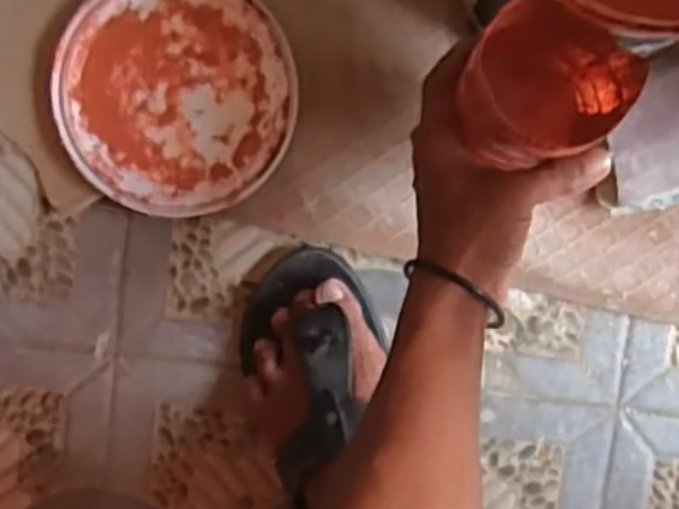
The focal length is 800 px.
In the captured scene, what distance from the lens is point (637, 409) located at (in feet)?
2.014

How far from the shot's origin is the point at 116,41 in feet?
1.962

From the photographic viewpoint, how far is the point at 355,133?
603mm

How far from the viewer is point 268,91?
59.2 centimetres

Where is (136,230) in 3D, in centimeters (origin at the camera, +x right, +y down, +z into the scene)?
(-15.3, -1.8, 61.8)

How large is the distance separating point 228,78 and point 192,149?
59 millimetres

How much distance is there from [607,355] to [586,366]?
1.9 centimetres

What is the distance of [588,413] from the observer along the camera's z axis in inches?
24.24

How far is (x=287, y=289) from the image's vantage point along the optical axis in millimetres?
605

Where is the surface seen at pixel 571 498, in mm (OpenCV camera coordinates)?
(187, 196, 623)

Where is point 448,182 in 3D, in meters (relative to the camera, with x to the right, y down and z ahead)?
(0.062, -0.040, 0.448)

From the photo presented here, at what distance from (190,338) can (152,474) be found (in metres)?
0.113

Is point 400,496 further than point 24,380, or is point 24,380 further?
point 24,380

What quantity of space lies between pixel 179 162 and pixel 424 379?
0.291m

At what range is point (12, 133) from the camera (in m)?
0.618

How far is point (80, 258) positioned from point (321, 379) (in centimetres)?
21.2

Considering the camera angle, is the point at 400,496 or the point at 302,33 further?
the point at 302,33

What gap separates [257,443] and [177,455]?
6.7cm

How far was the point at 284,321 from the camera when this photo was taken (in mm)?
602

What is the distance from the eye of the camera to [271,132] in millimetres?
592

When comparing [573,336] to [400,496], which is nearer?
[400,496]
